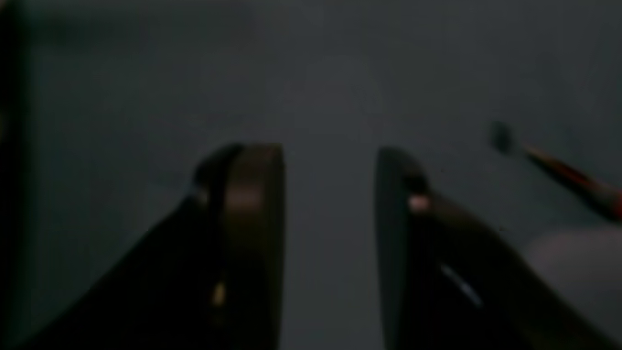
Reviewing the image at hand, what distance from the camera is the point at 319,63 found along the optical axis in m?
0.29

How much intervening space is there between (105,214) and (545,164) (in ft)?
0.80

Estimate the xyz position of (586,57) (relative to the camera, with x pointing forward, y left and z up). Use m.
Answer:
(0.327, -0.180, 0.076)

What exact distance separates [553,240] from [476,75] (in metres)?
0.11

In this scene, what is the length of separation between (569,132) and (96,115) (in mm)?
270

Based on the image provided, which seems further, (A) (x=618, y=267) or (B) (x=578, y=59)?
(B) (x=578, y=59)

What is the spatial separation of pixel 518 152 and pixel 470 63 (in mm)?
61

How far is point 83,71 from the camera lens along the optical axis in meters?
0.26

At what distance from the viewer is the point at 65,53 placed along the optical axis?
0.26 meters

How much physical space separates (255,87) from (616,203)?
22.2 centimetres

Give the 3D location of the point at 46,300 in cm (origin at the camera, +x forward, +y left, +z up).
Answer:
(22.5, 11.9, -5.7)

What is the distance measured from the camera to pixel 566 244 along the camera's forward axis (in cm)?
26.5

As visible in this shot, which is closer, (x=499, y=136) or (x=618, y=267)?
(x=618, y=267)

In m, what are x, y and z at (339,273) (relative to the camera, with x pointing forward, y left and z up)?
(0.253, -0.015, -0.050)

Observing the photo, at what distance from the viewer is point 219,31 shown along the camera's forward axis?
28.3 centimetres

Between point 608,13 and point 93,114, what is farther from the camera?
point 608,13

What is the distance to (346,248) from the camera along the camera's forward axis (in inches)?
10.14

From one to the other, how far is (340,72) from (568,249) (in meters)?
0.16

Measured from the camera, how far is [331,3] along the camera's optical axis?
11.91 inches

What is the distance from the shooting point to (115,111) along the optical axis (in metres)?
0.26

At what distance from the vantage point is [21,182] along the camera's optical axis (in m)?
0.24
